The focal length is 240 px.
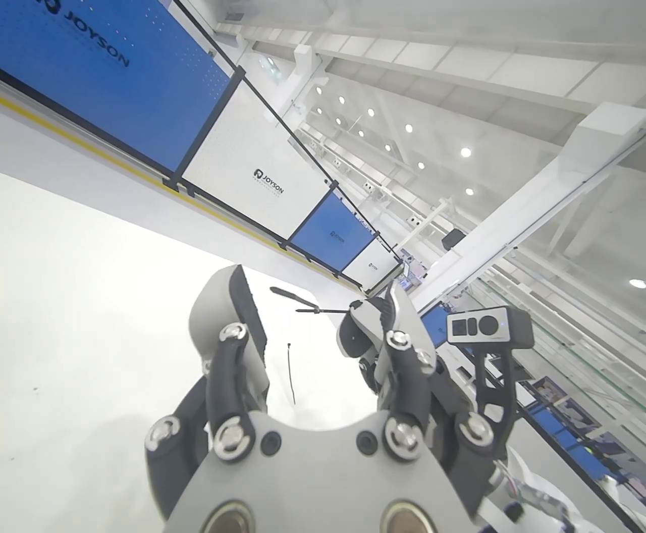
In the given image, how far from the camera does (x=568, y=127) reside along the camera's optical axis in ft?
8.091

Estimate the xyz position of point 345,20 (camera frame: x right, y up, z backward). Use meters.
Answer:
(0.486, 4.720, -3.973)

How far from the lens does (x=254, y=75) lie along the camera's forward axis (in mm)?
5381

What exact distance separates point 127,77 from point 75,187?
0.881 meters

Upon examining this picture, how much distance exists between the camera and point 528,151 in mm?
2934

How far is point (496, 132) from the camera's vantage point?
3.134 metres

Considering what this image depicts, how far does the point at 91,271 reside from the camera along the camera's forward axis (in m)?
0.290

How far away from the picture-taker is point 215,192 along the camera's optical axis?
2052 mm

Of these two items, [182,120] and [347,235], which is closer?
[182,120]

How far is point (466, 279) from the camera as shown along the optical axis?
9.712ft

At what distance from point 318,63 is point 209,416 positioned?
691.9 cm

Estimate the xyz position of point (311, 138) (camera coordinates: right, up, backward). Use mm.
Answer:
(-192, 3701, -5816)

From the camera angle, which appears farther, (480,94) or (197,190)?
(480,94)

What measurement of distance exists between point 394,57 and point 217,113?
11.608 ft

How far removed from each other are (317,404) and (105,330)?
1.111ft

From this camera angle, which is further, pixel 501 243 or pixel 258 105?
pixel 501 243

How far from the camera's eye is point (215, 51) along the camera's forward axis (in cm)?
153.6

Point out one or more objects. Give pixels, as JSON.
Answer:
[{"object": "thin black zip tie", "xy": [289, 373]}]
